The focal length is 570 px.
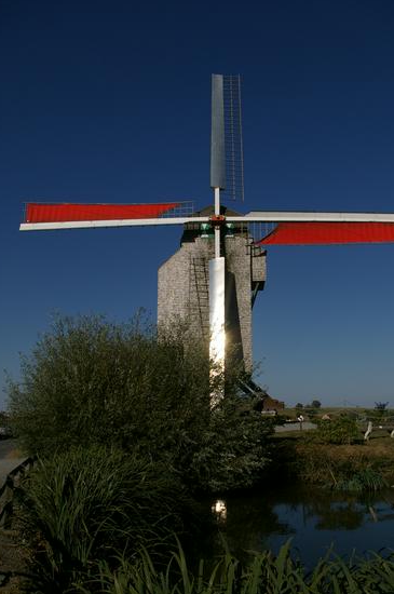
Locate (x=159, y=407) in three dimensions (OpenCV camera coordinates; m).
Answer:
(-1.00, 2.92, 14.86)

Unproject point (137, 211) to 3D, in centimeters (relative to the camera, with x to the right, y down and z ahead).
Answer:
(-265, -383, 2535)

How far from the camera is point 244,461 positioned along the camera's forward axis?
15728mm

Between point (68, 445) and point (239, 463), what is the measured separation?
192 inches

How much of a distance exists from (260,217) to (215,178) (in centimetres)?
283

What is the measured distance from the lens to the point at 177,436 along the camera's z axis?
14.8 metres

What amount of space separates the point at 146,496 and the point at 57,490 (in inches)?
55.4

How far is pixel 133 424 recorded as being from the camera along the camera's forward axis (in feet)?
46.1

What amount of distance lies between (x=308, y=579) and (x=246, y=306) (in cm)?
1984

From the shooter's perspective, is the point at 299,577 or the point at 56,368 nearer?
the point at 299,577

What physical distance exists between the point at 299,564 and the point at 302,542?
7123 mm

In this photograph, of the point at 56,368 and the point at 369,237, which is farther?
the point at 369,237

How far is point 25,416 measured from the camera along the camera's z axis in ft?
53.6

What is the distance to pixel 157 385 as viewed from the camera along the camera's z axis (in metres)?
15.2

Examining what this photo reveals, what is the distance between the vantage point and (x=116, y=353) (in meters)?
15.8

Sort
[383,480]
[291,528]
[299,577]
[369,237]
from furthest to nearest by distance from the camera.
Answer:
[369,237]
[383,480]
[291,528]
[299,577]

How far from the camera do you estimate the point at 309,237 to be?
25504mm

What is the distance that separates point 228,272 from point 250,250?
161cm

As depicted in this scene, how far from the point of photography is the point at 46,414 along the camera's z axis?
48.5 ft

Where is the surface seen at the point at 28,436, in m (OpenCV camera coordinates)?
(-4.80, 3.99, 16.06)

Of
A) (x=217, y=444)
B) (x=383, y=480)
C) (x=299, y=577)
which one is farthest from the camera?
(x=383, y=480)

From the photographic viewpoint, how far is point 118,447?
1352 centimetres

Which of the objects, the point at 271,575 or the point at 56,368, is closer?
the point at 271,575
